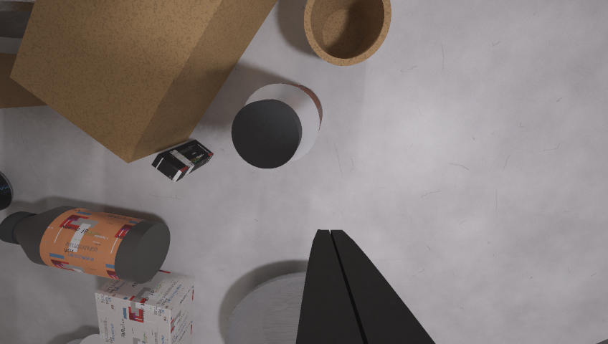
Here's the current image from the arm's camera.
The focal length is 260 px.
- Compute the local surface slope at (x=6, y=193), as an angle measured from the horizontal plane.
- Around 89 deg
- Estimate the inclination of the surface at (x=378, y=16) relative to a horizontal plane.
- Around 84 deg
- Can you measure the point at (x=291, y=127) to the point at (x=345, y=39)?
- Around 4.7 inches
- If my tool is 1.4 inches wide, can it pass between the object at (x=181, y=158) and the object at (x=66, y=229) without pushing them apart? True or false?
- True
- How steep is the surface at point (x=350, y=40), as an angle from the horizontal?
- Around 0 deg
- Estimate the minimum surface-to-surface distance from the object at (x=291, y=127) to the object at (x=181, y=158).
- Around 2.5 inches
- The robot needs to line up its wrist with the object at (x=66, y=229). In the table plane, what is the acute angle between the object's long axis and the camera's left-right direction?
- Around 8 deg
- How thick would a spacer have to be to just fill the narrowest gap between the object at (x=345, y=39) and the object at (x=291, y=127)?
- Around 0.8 inches
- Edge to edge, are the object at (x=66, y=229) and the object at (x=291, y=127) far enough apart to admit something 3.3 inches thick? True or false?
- True
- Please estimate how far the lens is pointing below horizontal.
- Around 71 deg
